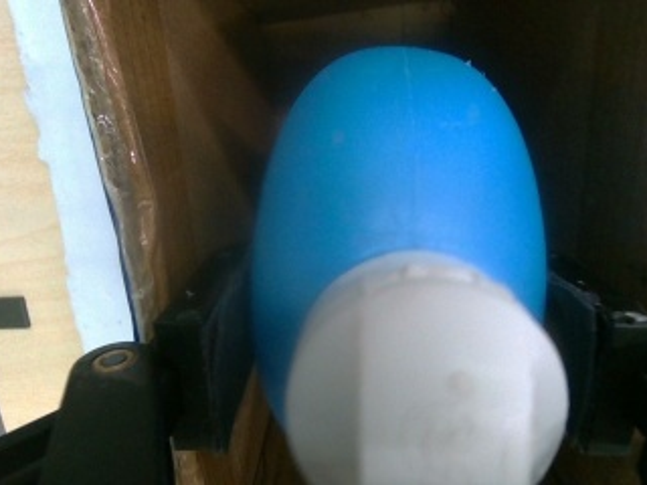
Question: What depth would a depth sensor at the camera report for the blue bottle near [397, 182]?
Answer: That's 2.9 inches.

Question: Depth reading at the white cap near [427, 372]?
Answer: I'd estimate 2.1 inches.

Question: Tell me how far into the scene the point at [443, 225] sits, measured from the camera.
Answer: 2.9 inches or so.

